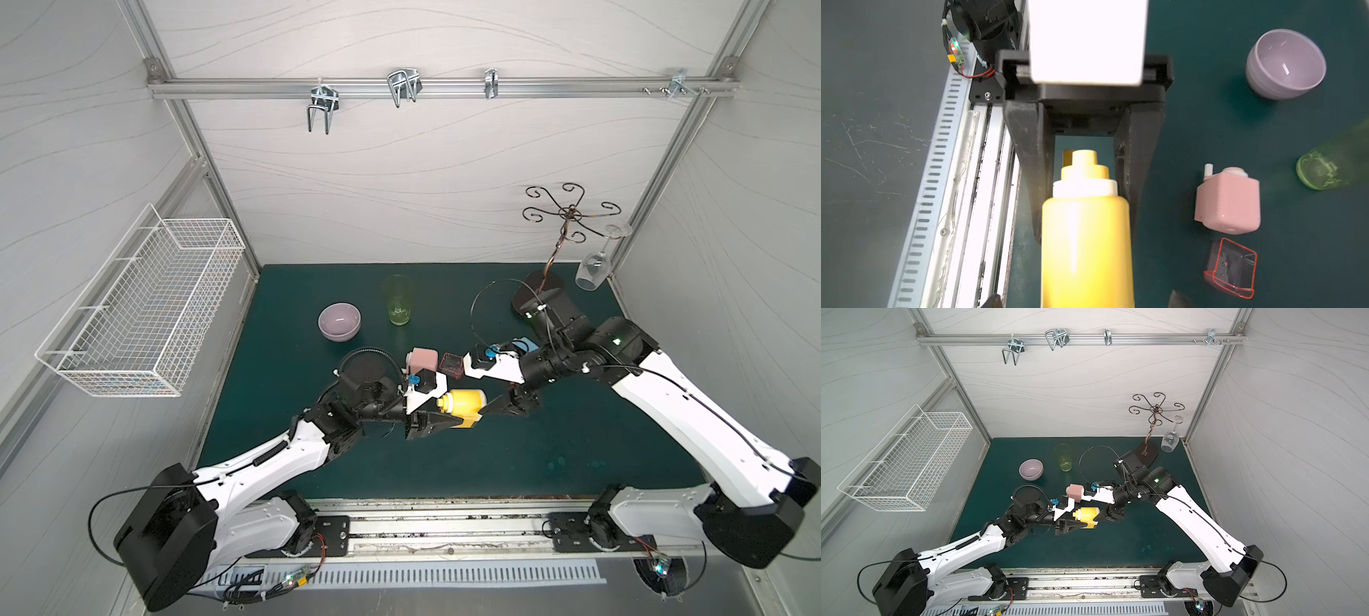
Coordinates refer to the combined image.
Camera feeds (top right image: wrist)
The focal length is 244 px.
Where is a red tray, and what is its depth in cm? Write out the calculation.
Location: (1231, 268)
Edge pixels: (1208, 260), (1255, 274)
Apparent size = √((1255 − 1208)² + (274 − 260)²) = 49 px
Physical size ≈ 7.0 cm
Depth = focal length × physical size / apparent size = 244 × 7.0 / 49 = 34.9 cm
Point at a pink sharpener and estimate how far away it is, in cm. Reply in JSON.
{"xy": [1227, 201], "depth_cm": 31.7}
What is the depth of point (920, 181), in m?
0.383
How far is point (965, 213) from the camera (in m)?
0.371
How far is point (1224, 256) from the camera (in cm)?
36.6
